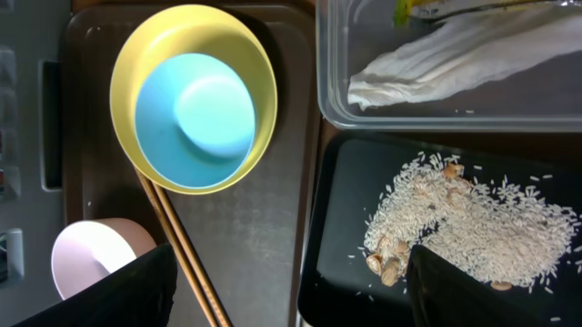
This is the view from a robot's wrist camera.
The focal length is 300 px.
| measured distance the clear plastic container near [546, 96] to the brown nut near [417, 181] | 0.120 meters |
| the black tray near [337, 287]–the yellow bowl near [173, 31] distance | 0.311 meters |
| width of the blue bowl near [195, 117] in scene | 0.117 meters |
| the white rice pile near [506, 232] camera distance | 0.255 meters |
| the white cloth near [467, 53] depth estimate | 0.232 meters |
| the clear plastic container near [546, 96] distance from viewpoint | 0.237 meters |
